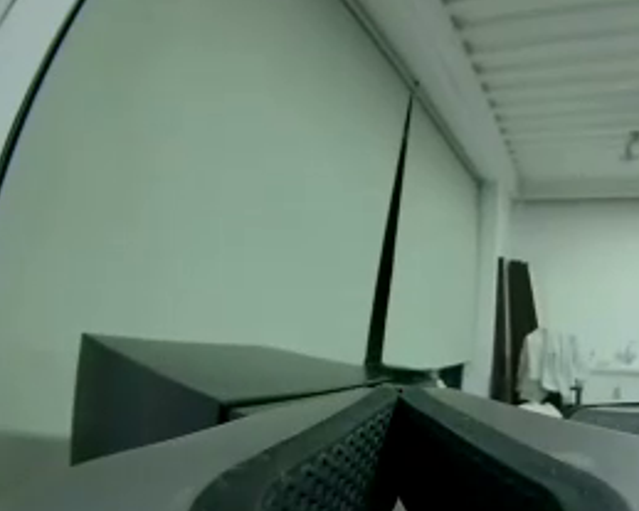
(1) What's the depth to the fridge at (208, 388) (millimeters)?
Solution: About 355 mm
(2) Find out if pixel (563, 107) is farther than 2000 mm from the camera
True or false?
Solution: True
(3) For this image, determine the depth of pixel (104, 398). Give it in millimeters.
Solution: About 474 mm
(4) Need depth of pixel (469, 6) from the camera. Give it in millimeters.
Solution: About 1856 mm
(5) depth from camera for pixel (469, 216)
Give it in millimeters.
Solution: About 3300 mm
